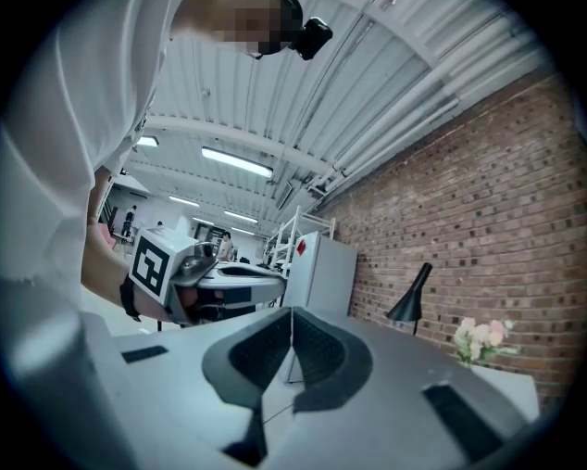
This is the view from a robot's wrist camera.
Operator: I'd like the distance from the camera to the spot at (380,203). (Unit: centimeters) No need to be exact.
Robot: 132 cm.
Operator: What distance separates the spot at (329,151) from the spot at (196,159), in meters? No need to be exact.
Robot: 2.53 m.
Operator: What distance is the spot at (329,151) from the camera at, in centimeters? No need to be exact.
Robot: 180 cm.
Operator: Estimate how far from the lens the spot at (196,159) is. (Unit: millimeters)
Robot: 2280 mm.
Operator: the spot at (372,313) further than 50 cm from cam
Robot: Yes.
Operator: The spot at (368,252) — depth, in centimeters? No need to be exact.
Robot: 132 cm.
